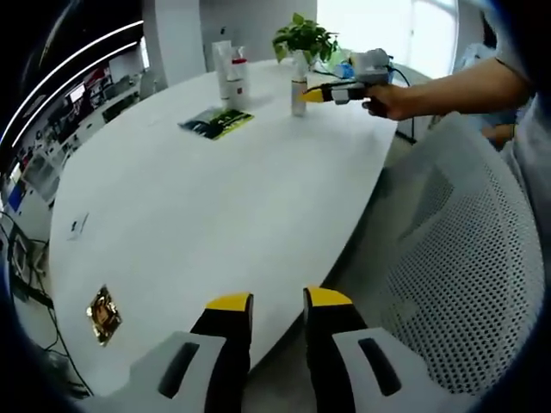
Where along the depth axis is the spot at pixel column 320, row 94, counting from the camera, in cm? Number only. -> 29.7
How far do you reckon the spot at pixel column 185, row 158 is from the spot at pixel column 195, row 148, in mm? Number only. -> 31
